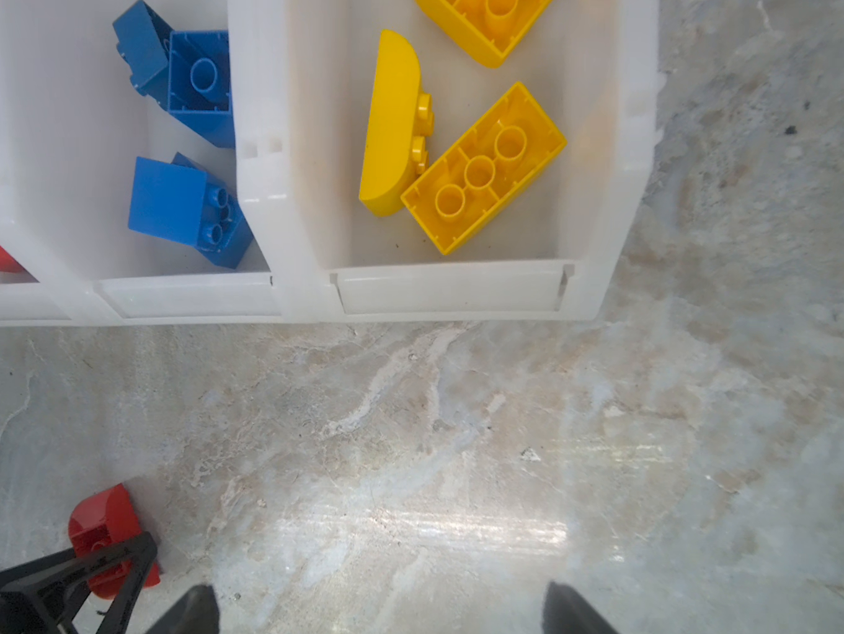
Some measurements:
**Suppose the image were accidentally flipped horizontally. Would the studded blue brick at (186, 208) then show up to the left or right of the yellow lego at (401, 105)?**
Right

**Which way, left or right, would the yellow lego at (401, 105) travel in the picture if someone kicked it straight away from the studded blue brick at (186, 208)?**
Right

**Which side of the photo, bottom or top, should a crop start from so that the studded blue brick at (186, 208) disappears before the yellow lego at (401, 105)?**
Bottom

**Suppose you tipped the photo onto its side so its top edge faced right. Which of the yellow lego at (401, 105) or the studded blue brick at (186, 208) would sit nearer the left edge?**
The studded blue brick

